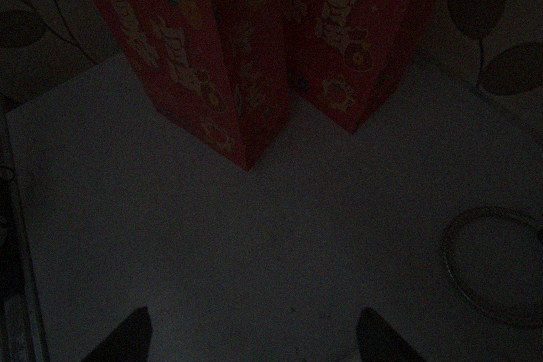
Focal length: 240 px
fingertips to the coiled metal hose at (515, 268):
34.7 cm
